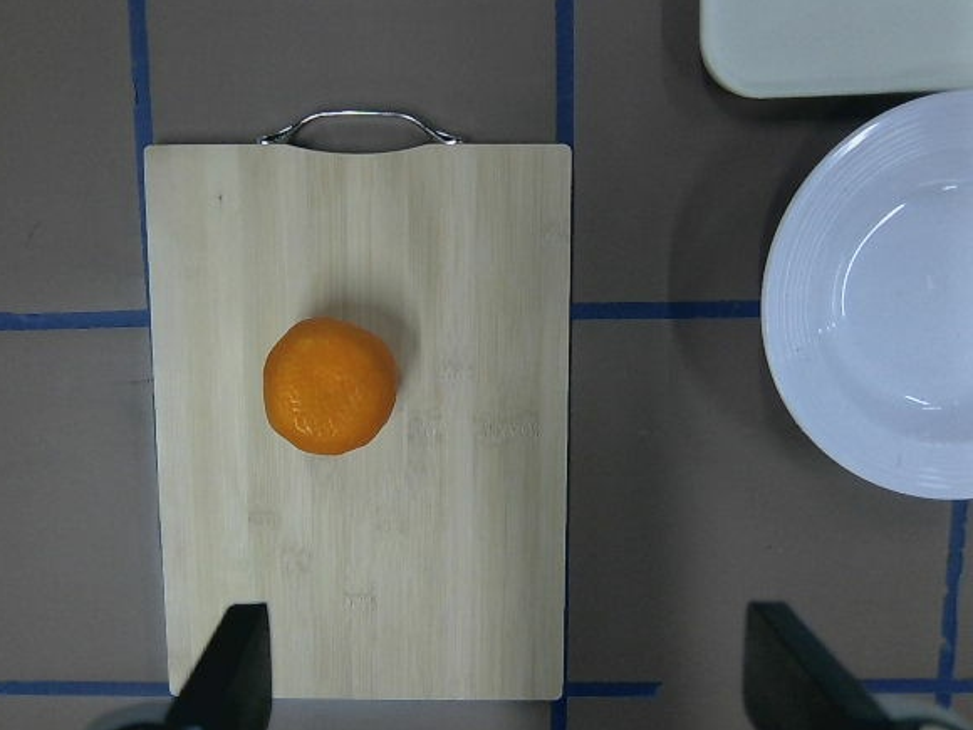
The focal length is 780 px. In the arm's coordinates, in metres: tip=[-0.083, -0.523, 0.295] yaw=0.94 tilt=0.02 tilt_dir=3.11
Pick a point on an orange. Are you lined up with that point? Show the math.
Orange: at (329, 371)
Where the gripper would land: (472, 395)
Error right in the image ≈ -0.072 m
Error up in the image ≈ 0.024 m
Image right, in the arm's axes = (cos(yaw), sin(yaw)) = (cos(0.94), sin(0.94)) = (0.590, 0.808)
Image up, in the arm's axes = (-sin(yaw), cos(yaw)) = (-0.808, 0.590)
Move = error right × image right + error up × image up = -0.072 × (0.590, 0.808) + 0.024 × (-0.808, 0.590) = (-0.062, -0.044) m
New position = tip + move = (-0.083, -0.523) + (-0.062, -0.044) = (-0.145, -0.567) m
Distance to move = √((-0.062)² + (-0.044)²) = 0.076 m
Lined up (within 0.02 m)? 0.076 ≥ 0.02, so no
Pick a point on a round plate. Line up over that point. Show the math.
Round plate: at (866, 299)
Where the gripper would land: (472, 395)
Error right in the image ≈ 0.226 m
Error up in the image ≈ 0.052 m
Image right, in the arm's axes = (cos(yaw), sin(yaw)) = (cos(0.94), sin(0.94)) = (0.590, 0.808)
Image up, in the arm's axes = (-sin(yaw), cos(yaw)) = (-0.808, 0.590)
Move = error right × image right + error up × image up = 0.226 × (0.590, 0.808) + 0.052 × (-0.808, 0.590) = (0.091, 0.213) m
New position = tip + move = (-0.083, -0.523) + (0.091, 0.213) = (0.008, -0.310) m
Distance to move = √(0.091² + 0.213²) = 0.232 m
Lined up to begin with (within 0.02 m)? 0.232 ≥ 0.02, so no
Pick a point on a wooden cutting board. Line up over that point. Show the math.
Wooden cutting board: at (405, 561)
Where the gripper would land: (472, 395)
Error right in the image ≈ -0.041 m
Error up in the image ≈ -0.099 m
Image right, in the arm's axes = (cos(yaw), sin(yaw)) = (cos(0.94), sin(0.94)) = (0.590, 0.808)
Image up, in the arm's axes = (-sin(yaw), cos(yaw)) = (-0.808, 0.590)
Move = error right × image right + error up × image up = -0.041 × (0.590, 0.808) + (-0.099) × (-0.808, 0.590) = (0.056, -0.092) m
New position = tip + move = (-0.083, -0.523) + (0.056, -0.092) = (-0.027, -0.615) m
Distance to move = √(0.056² + (-0.092)²) = 0.108 m
Lined up to begin with (within 0.02 m)? 0.108 ≥ 0.02, so no
